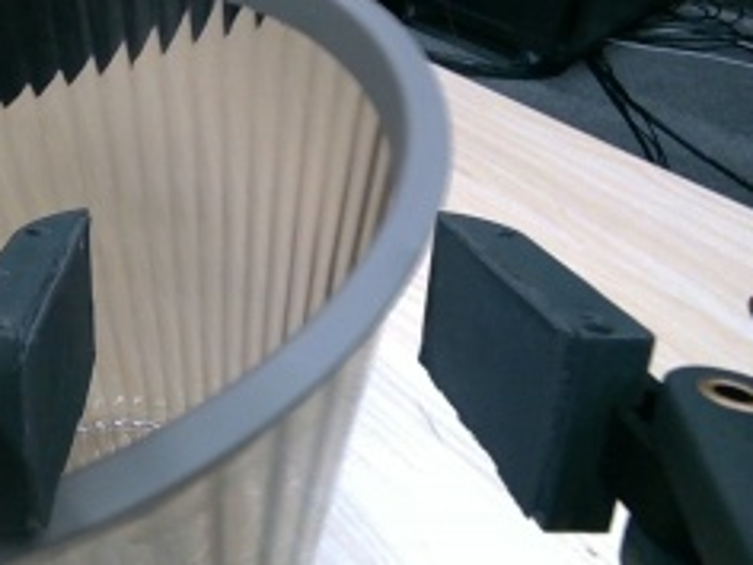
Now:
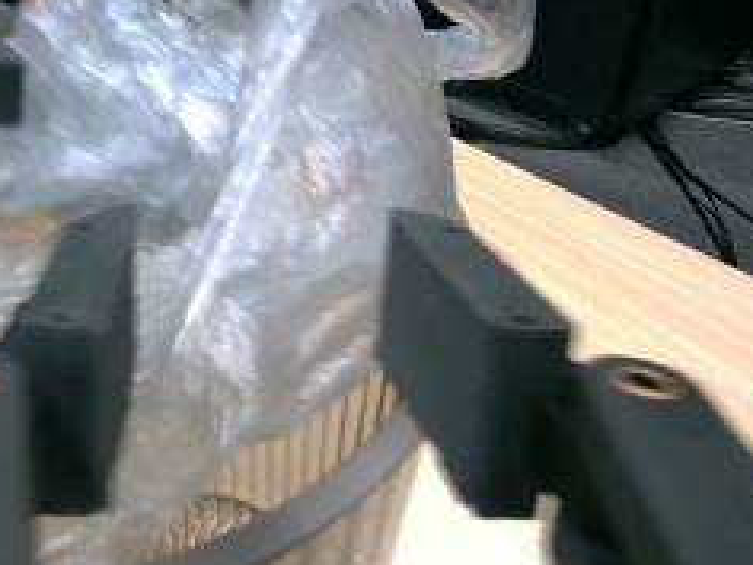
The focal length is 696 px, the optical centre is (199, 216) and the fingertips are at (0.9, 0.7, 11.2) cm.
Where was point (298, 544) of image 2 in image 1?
[204, 474]
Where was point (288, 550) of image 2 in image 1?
[191, 483]
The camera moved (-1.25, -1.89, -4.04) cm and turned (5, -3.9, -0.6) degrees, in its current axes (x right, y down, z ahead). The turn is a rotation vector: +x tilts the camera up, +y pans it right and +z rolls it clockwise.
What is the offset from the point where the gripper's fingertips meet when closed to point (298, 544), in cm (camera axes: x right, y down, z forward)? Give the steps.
Match in image 1: (204, 474)
Lens distortion: small
Without the rotation = (204, 474) rotated by (-5, 3.9, 0.6) degrees = (249, 547)
Shift in x = 249 - 298 = -49 px
Pixels from centre = 249 - 199 = 50 px
Depth = (focal length × move right - pixels from centre × move ahead) / shift = (696 × (-1.25) - 50 × (-4.04)) / (-49) = (-870 - (-202)) / (-49) = -668 / (-49) = 13.6 cm
Right of the camera = (x - centre x) × depth / focal length = (298 - 199) × 13.6 / 696 = 1.9 cm
Down from the camera = (y - centre y) × depth / focal length = (544 - 216) × 13.6 / 696 = 6.4 cm
Offset = (right, down, depth) - fingertips = (1.9, 6.4, 13.6) - (0.9, 0.7, 11.2) = (1.0, 5.7, 2.4) cm
Between the fingers? no
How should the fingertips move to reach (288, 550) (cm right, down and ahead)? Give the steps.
Match in image 1: (191, 483)
Lens distortion: small
Without the rotation = (191, 483) rotated by (-5, 3.9, 0.6) degrees = (236, 556)
Shift in x = 236 - 288 = -52 px
Pixels from centre = 236 - 199 = 37 px
Depth = (focal length × move right - pixels from centre × move ahead) / shift = (696 × (-1.25) - 37 × (-4.04)) / (-52) = (-870 - (-149.48)) / (-52) = -720.52 / (-52) = 13.9 cm
Right of the camera = (x - centre x) × depth / focal length = (288 - 199) × 13.9 / 696 = 1.8 cm
Down from the camera = (y - centre y) × depth / focal length = (550 - 216) × 13.9 / 696 = 6.7 cm
Offset = (right, down, depth) - fingertips = (1.8, 6.7, 13.9) - (0.9, 0.7, 11.2) = (0.9, 6.0, 2.7) cm
Between the fingers? no
